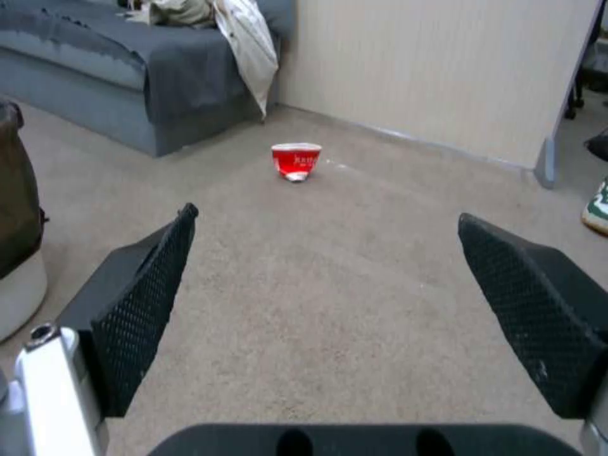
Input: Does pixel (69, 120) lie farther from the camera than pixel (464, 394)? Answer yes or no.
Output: yes
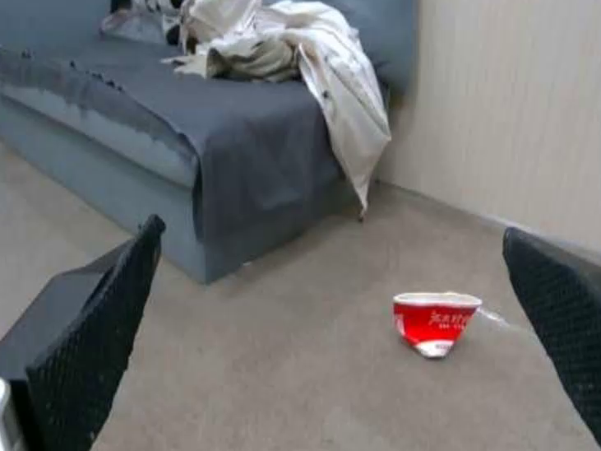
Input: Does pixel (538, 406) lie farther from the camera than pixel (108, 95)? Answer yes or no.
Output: no
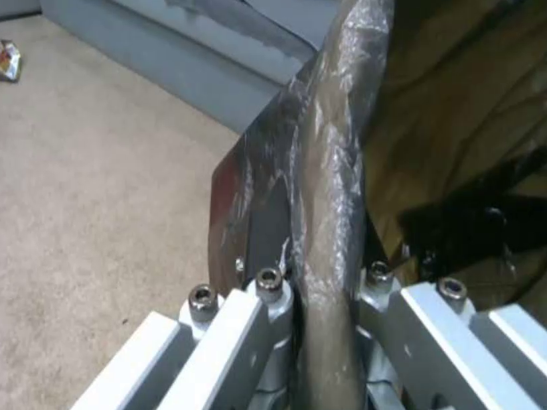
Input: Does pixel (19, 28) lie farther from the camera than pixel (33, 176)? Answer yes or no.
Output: yes
